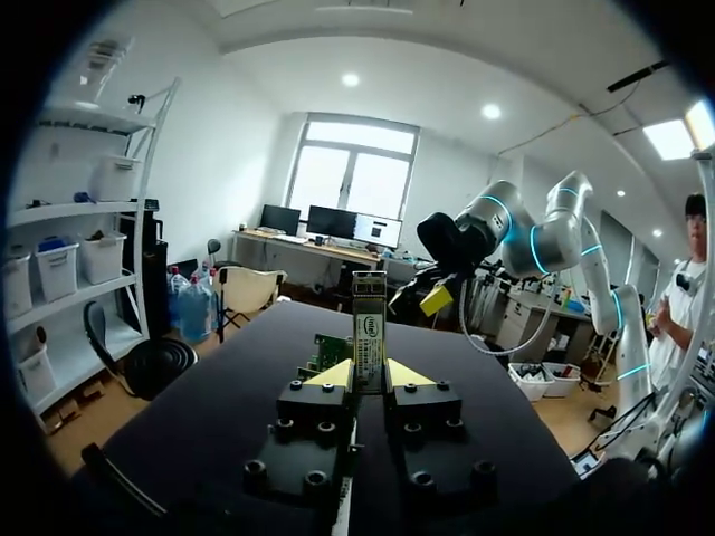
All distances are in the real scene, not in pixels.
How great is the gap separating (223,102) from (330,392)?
277.5 cm

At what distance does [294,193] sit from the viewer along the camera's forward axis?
3.180m

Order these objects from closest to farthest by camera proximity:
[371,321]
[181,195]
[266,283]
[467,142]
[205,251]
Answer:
1. [371,321]
2. [266,283]
3. [181,195]
4. [205,251]
5. [467,142]

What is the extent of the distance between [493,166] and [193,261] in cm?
390.9

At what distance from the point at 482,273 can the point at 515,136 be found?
177.6 centimetres

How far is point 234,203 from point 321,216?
111.6cm

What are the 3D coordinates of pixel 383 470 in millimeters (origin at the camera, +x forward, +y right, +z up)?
(222, 20, -253)

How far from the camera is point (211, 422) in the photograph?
0.719ft

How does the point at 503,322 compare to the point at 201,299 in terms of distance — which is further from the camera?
the point at 503,322

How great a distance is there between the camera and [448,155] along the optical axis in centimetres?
280.1

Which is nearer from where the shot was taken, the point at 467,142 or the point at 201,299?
the point at 201,299

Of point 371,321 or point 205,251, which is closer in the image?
point 371,321

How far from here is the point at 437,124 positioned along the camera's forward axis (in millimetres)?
2517

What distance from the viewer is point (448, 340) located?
68.6 cm

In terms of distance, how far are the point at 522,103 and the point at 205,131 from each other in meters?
3.046

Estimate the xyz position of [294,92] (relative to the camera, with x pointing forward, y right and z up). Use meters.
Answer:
(2.163, -0.914, 2.238)

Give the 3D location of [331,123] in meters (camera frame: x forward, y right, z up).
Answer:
(2.898, -0.540, 2.182)

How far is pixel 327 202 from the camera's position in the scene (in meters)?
3.156

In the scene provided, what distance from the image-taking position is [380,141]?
2897 millimetres

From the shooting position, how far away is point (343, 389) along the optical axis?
3.26 inches

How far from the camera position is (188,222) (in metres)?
1.763

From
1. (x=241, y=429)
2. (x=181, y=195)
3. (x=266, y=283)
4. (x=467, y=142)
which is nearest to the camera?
(x=241, y=429)

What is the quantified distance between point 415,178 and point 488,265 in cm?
149.1
